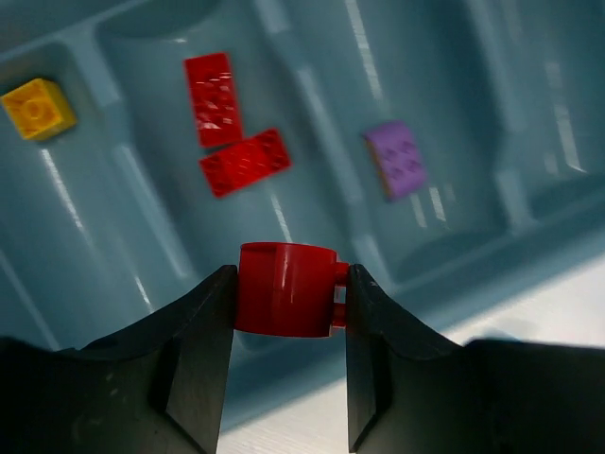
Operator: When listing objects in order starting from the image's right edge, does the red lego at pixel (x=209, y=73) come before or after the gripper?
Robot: after
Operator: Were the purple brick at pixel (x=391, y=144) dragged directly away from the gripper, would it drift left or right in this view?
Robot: right
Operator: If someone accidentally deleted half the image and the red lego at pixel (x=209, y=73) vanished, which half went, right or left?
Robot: left
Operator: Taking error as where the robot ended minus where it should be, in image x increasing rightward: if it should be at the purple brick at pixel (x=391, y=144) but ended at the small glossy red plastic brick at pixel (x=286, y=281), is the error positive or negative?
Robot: negative
